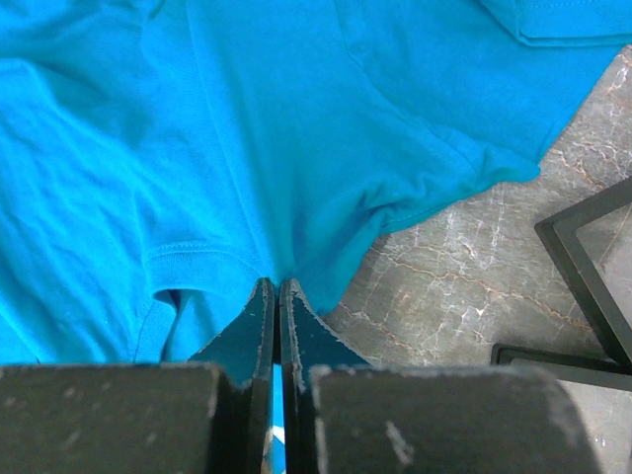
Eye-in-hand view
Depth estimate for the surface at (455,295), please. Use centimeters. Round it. 21
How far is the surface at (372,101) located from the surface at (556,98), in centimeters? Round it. 8
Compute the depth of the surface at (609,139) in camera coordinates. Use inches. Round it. 8
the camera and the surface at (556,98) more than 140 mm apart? yes
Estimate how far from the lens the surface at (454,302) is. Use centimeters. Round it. 21
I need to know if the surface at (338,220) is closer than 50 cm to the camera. yes
